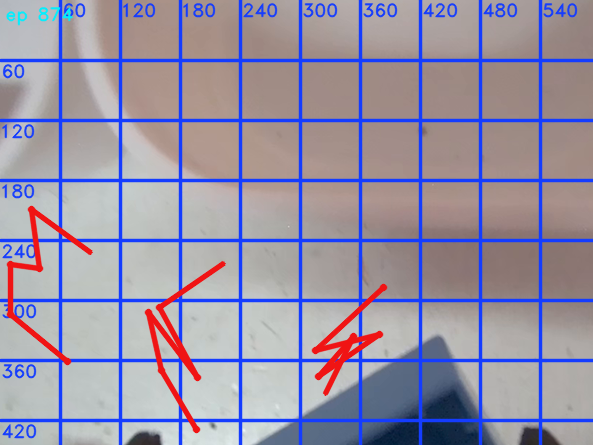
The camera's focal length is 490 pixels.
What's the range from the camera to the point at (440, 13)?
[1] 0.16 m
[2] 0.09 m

1

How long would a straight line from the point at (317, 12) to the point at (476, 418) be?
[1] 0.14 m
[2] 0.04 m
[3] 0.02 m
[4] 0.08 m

1

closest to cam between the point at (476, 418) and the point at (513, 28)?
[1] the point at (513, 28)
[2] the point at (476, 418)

2

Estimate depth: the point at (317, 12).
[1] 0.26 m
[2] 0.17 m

2

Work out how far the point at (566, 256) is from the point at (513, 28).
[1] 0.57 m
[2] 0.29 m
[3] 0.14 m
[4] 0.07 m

4

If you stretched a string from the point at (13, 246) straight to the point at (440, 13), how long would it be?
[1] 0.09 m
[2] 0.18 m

2

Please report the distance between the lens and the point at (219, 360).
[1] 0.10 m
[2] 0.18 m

2

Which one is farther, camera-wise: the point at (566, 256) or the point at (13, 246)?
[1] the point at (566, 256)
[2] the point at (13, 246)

2

